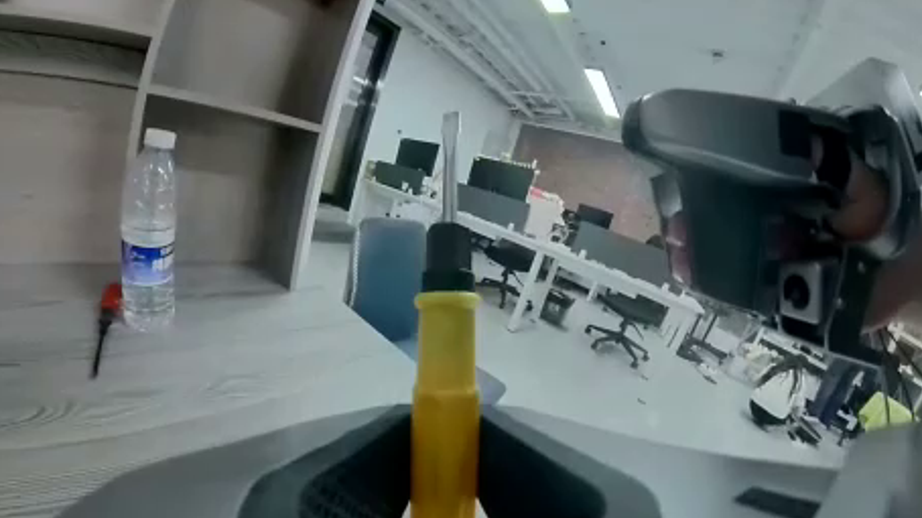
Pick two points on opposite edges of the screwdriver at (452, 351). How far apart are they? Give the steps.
Actual size ≈ 1.8 cm
Edge pixels: (419, 351), (474, 351)
Size in the image = 474 - 419 = 55 px
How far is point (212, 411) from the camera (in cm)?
22.6
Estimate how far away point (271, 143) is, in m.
0.49
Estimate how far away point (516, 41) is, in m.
3.06
